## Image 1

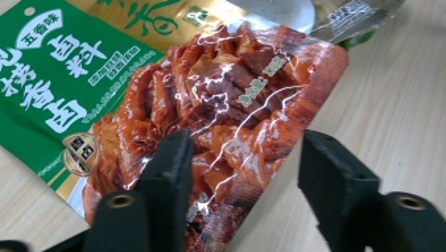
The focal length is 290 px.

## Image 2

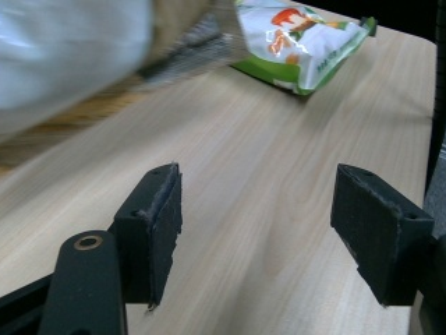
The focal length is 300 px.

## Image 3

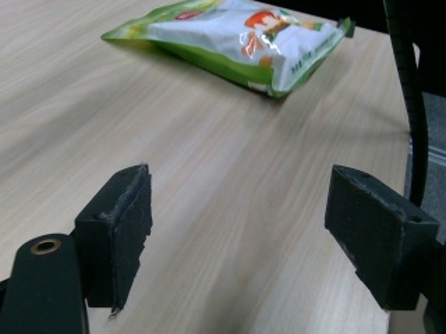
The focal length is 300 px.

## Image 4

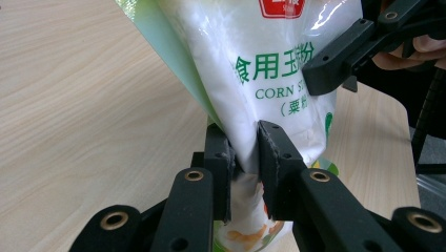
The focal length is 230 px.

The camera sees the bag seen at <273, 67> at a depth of 0.092 m.
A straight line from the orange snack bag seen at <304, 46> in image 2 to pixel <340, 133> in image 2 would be 0.072 m long.
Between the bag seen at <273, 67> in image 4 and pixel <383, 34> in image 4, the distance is 0.067 m.
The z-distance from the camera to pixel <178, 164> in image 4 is 0.181 m.
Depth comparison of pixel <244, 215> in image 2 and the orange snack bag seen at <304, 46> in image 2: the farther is the orange snack bag seen at <304, 46> in image 2.
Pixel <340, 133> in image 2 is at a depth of 0.229 m.
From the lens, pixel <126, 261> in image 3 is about 0.075 m away.
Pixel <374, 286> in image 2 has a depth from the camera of 0.078 m.
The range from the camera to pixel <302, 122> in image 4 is 0.102 m.
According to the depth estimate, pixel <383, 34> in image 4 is 0.113 m from the camera.
